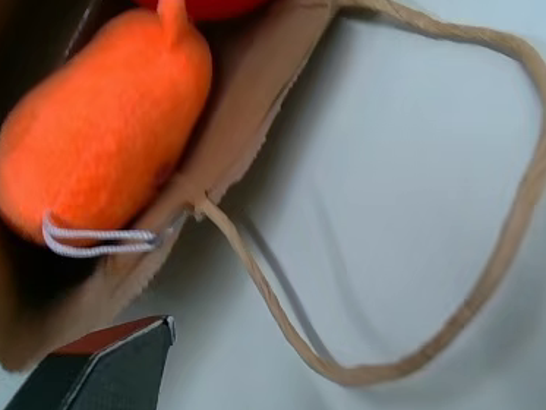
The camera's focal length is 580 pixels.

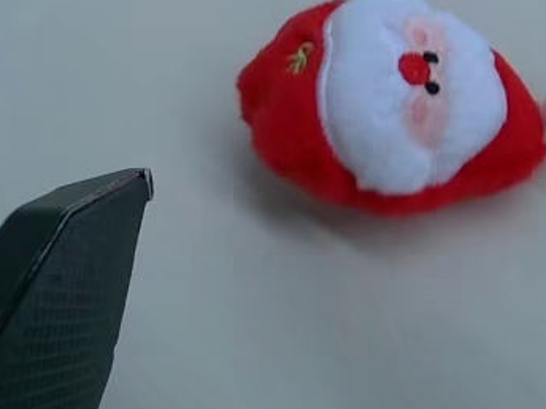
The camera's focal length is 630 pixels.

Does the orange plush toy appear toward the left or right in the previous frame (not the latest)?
Left
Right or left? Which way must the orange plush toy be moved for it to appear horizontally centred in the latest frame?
Left
